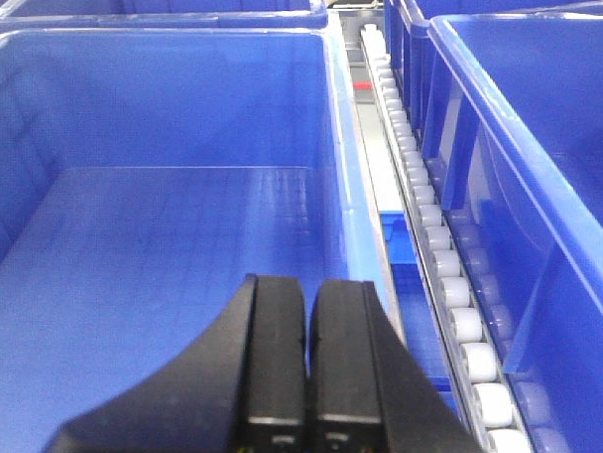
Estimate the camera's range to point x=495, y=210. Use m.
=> About 0.385 m
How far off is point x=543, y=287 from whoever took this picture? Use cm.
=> About 30.4 cm
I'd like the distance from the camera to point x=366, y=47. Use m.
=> About 0.889 m
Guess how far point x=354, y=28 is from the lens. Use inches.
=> About 37.4 in
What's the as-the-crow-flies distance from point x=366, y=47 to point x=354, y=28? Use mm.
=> About 87 mm
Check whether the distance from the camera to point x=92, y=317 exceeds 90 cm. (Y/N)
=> N
